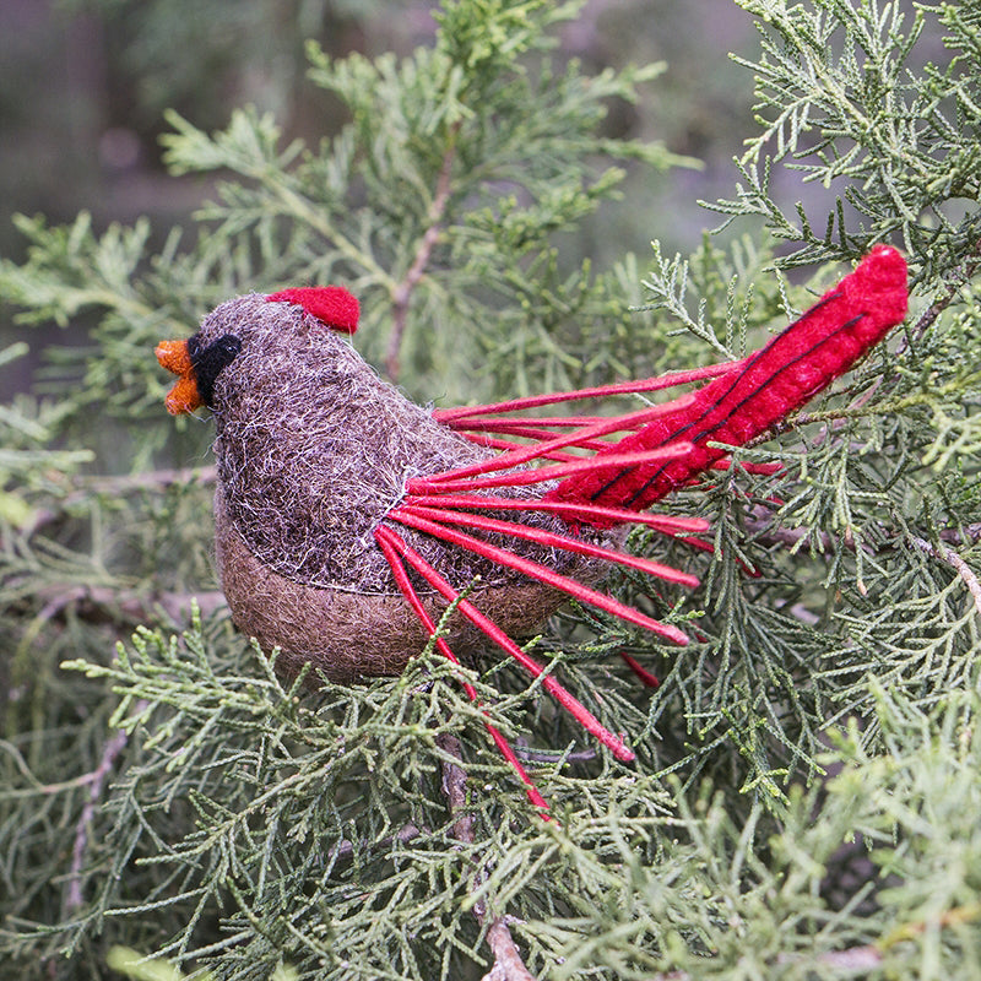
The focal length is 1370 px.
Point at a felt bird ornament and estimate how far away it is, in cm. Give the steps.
Location: (464, 480)
Edges: (218, 522), (899, 320)
Apparent span = sqrt((899 - 218)**2 + (522 - 320)**2) = 710 px
Real span ~ 12.9 cm
Depth = focal length * real span / apparent span = 1370 * 12.9 / 710 = 24.9 cm
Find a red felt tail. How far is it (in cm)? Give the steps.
Location: (755, 388)
Edges: (557, 500), (905, 280)
Apparent span = sqrt((905 - 557)**2 + (500 - 280)**2) = 412 px
Real span ~ 7.0 cm
Depth = focal length * real span / apparent span = 1370 * 7.0 / 412 = 23.3 cm
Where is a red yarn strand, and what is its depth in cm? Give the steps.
Location: (592, 393)
Edges: (435, 417), (740, 363)
Apparent span = sqrt((740 - 435)**2 + (417 - 363)**2) = 310 px
Real span ~ 5.7 cm
Depth = focal length * real span / apparent span = 1370 * 5.7 / 310 = 25.2 cm
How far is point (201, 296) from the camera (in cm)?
38.5
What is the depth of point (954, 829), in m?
0.198
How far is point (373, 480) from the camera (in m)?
0.250
